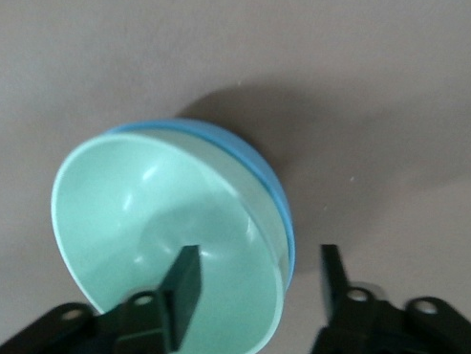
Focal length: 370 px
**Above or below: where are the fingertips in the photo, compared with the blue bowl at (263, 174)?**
The fingertips appear below the blue bowl at (263, 174) in the photo.

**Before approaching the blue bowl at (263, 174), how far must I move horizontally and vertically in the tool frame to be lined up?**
You'd move 1 mm to the right and 36 mm up.

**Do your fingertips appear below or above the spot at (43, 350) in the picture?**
The fingertips appear above the spot at (43, 350) in the picture.

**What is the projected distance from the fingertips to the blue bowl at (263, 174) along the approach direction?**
16 mm more.

